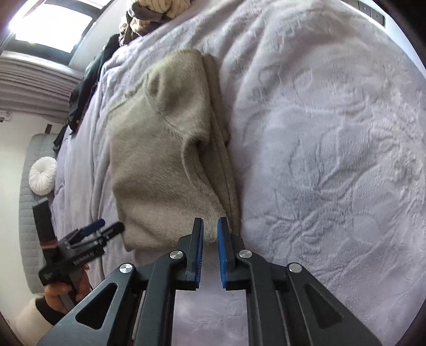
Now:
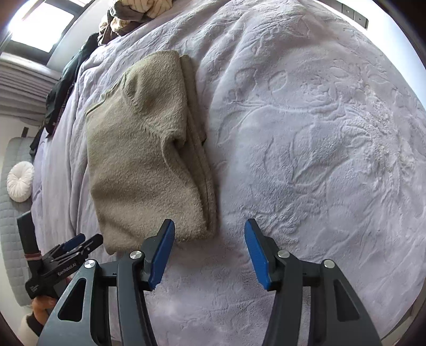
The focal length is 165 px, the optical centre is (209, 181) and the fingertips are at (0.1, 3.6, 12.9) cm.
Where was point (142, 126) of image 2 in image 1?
[165, 125]
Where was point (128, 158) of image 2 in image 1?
[150, 158]
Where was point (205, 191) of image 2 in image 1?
[227, 194]
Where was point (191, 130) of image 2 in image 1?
[215, 131]
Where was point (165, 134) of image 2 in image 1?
[188, 134]
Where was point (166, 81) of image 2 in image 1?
[189, 80]
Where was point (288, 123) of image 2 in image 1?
[314, 124]
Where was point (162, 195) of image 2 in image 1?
[184, 197]
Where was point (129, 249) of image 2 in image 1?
[147, 247]
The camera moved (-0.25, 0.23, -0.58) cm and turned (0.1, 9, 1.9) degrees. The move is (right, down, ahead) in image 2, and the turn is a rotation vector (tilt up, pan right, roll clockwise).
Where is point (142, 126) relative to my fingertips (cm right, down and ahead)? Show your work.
In image 1: (165, 125)
Lens distortion: too large to triangulate
Depth by eye ≈ 18.4 cm
Right of the camera ≈ -8.2 cm
Down from the camera ≈ -6.9 cm
From the fingertips = (right, down, depth) - fingertips = (-8.2, -6.9, 18.4) - (0.1, 3.6, 12.9) = (-8.3, -10.5, 5.5) cm
Between the fingers? no
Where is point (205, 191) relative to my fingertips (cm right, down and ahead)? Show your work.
In image 1: (227, 194)
Lens distortion: small
With the camera's turn undone = (227, 194) rotated by (-0.1, -9, -1.9) degrees = (201, 194)
Parallax in x = 201 - 205 = -4 px, too small to triangulate
Depth by eye ≈ 16.9 cm
Right of the camera = (x - centre x) * depth / focal length = (205 - 209) * 16.9 / 165 = -0.4 cm
Down from the camera = (y - centre y) * depth / focal length = (191 - 181) * 16.9 / 165 = 1.0 cm
From the fingertips = (right, down, depth) - fingertips = (-0.4, 1.0, 16.9) - (0.1, 3.6, 12.9) = (-0.5, -2.6, 4.0) cm
Between the fingers? no
